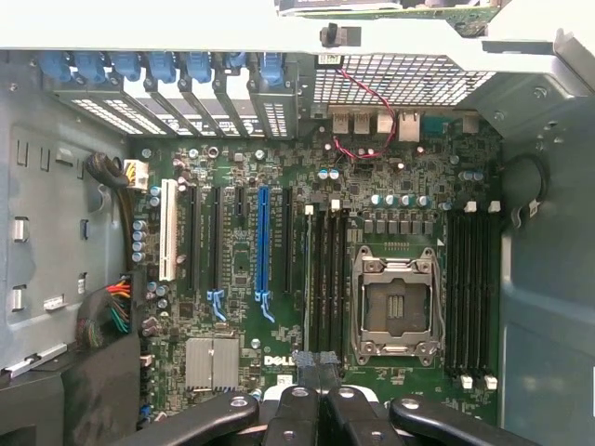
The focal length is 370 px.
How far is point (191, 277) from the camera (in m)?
0.313
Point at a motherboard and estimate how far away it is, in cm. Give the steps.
Position in the image: (285, 248)
Opposite edges: (138, 264), (497, 268)
Apparent size = sqrt((497 - 138)**2 + (268 - 264)**2) = 359 px
True size ~ 31.6 cm
Distance = focal length * true size / apparent size = 370 * 31.6 / 359 = 32.6 cm
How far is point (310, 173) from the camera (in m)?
0.322
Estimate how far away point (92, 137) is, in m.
0.270
